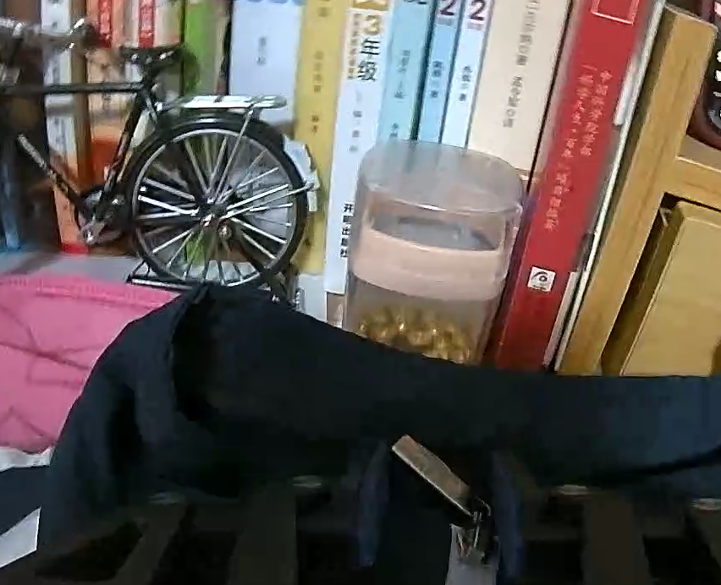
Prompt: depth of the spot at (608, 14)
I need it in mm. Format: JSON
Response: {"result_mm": 142}

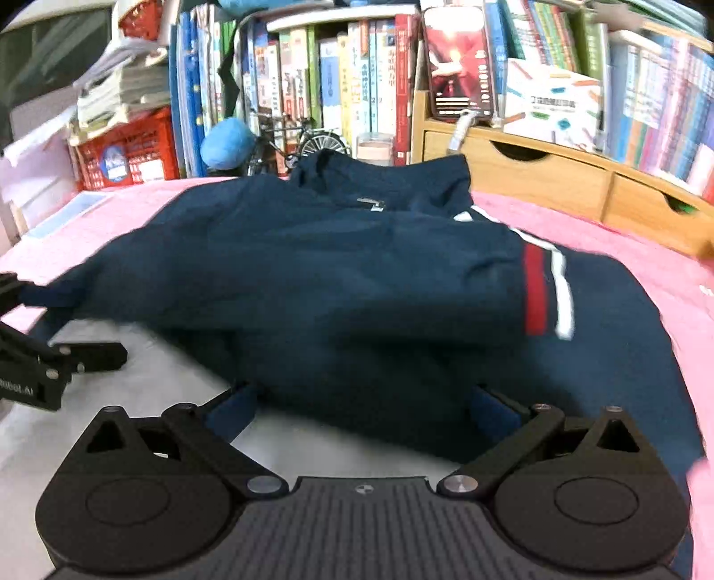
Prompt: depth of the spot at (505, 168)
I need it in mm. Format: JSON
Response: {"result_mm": 338}

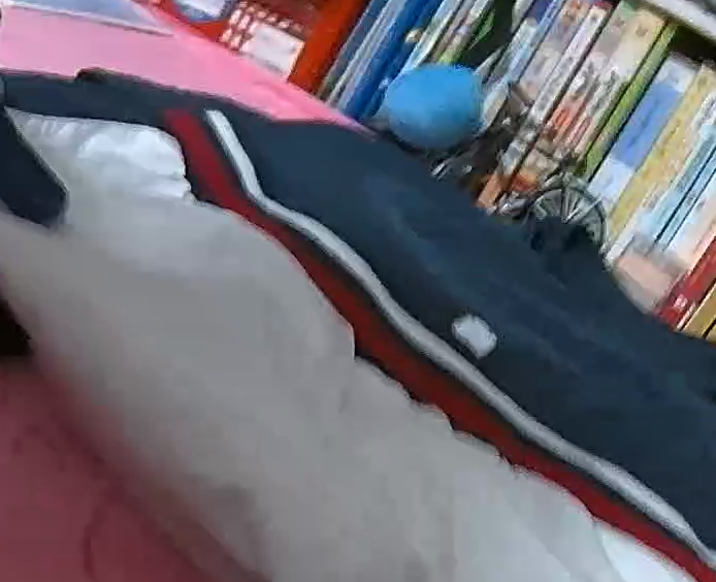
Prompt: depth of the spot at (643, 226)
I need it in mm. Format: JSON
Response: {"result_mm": 575}

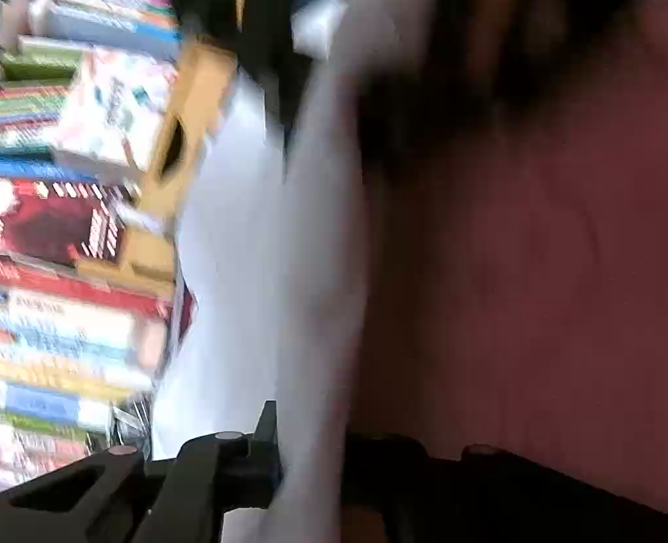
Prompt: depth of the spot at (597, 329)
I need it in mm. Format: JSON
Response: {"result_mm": 88}

